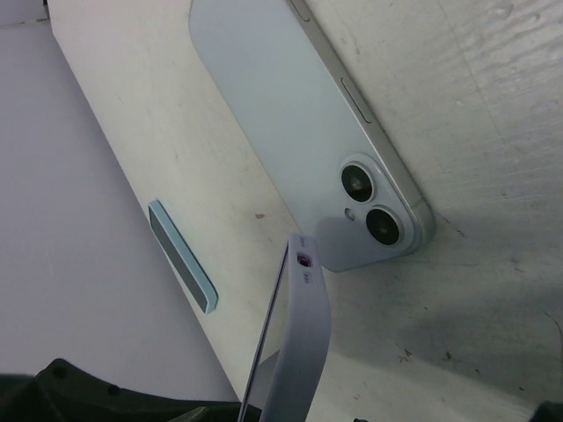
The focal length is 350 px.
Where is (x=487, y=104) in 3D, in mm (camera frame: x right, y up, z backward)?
(54, 27, -89)

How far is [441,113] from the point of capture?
0.329 ft

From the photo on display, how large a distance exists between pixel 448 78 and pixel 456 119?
12mm

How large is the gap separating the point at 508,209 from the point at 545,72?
39 millimetres

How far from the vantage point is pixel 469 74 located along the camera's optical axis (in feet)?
0.287

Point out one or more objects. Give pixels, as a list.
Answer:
- case (299, 352)
- light-blue phone (299, 132)

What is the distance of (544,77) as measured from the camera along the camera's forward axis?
75 millimetres

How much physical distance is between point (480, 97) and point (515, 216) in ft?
0.117

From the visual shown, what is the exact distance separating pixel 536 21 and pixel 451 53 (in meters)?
0.020

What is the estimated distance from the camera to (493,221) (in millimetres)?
103

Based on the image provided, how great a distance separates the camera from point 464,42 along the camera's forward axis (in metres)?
0.084

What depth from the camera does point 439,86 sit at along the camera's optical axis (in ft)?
0.315

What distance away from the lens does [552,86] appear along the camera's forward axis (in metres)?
0.075

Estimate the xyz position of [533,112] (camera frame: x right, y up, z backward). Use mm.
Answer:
(60, 23, -81)

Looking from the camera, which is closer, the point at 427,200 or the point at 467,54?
the point at 467,54

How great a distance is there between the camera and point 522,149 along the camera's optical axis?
0.290 feet
